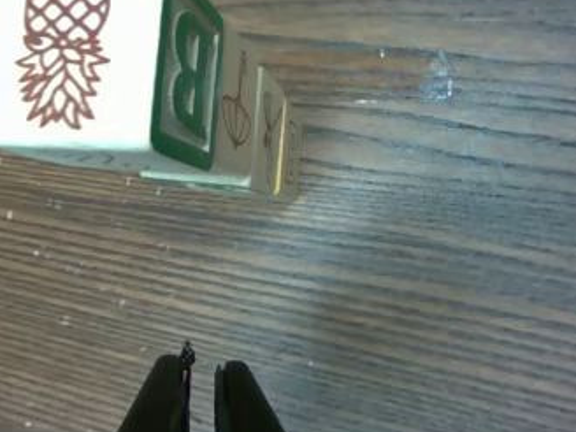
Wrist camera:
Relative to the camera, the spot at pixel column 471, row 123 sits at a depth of 7.4 inches.
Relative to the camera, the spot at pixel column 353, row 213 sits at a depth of 7.6 inches.
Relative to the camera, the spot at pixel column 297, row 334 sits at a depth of 7.7 inches.
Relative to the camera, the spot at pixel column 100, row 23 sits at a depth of 3.1 inches.
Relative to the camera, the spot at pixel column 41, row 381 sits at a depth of 8.3 inches.
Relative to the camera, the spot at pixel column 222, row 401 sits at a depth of 3.1 inches.
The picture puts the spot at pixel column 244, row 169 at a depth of 5.2 inches.
